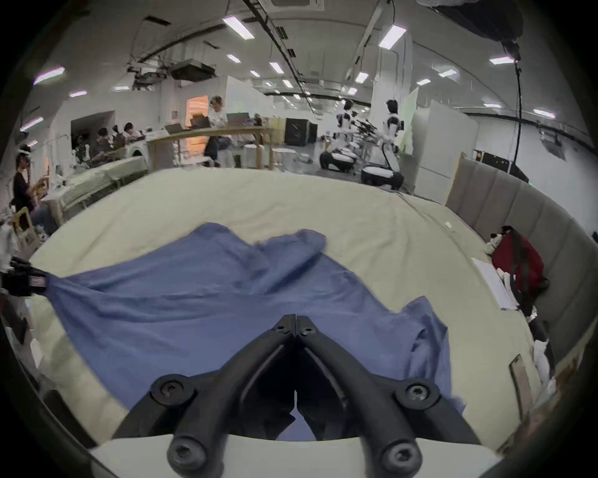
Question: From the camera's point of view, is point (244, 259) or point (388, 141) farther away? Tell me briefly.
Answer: For point (388, 141) versus point (244, 259), the deeper object is point (388, 141).

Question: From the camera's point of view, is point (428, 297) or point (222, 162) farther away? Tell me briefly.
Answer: For point (222, 162) versus point (428, 297), the deeper object is point (222, 162).

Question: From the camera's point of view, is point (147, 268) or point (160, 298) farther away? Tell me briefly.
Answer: For point (160, 298) versus point (147, 268), the deeper object is point (147, 268).

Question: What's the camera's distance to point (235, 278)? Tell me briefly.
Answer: The range from the camera to point (235, 278) is 10 inches.

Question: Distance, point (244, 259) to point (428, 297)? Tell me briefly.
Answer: Measured in 3D, the distance from point (244, 259) to point (428, 297) is 14 inches.

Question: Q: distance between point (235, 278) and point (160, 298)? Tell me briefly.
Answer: The distance from point (235, 278) to point (160, 298) is 5 inches.

